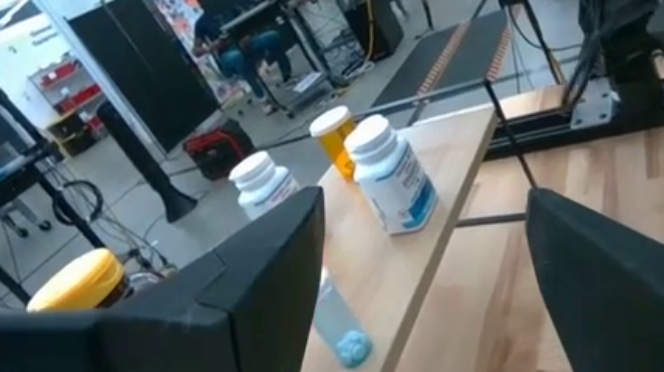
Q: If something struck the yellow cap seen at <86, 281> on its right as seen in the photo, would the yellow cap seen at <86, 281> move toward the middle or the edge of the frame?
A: The edge.
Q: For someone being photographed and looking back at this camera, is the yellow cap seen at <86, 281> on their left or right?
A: Right.
